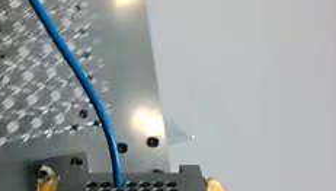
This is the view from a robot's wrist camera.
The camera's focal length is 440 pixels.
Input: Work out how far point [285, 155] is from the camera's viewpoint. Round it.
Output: Somewhere near 46 inches.
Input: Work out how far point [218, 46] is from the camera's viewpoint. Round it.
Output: Somewhere near 44 inches.
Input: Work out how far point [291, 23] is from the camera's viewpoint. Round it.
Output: Somewhere near 46 inches.
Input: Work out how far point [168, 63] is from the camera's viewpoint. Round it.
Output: Somewhere near 42 inches.
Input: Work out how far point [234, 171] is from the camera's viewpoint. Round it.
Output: Somewhere near 44 inches.
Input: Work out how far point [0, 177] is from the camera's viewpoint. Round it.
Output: Somewhere near 14 inches.
